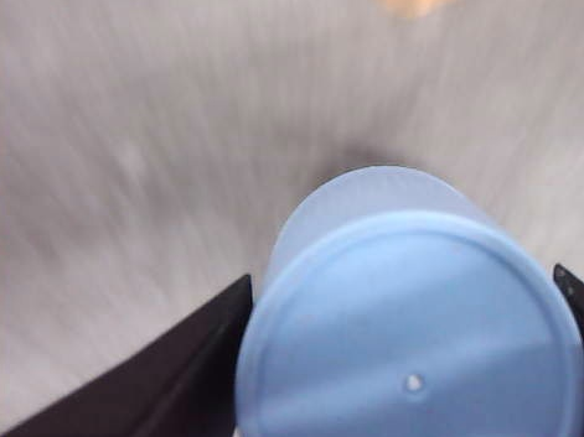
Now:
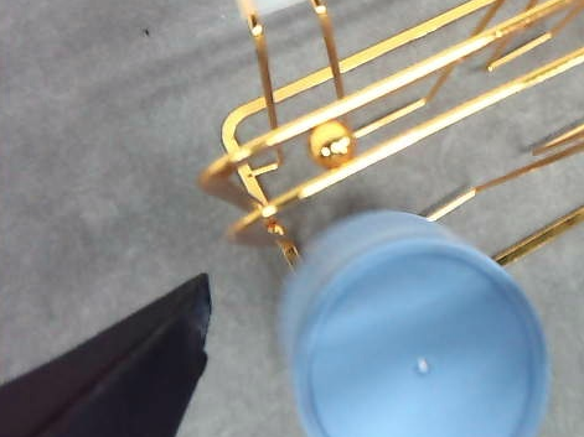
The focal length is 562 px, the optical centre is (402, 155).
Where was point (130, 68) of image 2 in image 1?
out of view
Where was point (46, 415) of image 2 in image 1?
on the gripper
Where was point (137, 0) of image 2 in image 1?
out of view
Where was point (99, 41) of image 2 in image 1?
out of view
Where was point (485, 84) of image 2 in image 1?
out of view
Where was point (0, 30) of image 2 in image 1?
out of view
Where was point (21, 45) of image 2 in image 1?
out of view
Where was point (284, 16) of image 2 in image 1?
out of view
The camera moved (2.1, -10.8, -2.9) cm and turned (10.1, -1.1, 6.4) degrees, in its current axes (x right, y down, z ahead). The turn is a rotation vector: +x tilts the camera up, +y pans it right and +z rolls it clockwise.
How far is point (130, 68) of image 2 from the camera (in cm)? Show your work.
Same point in image 1: out of view, so can't triangulate
Estimated depth ≈ 28.1 cm
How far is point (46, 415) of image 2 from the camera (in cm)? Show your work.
Same point in image 1: it moves with the camera, so can't triangulate
Estimated depth ≈ 7.4 cm
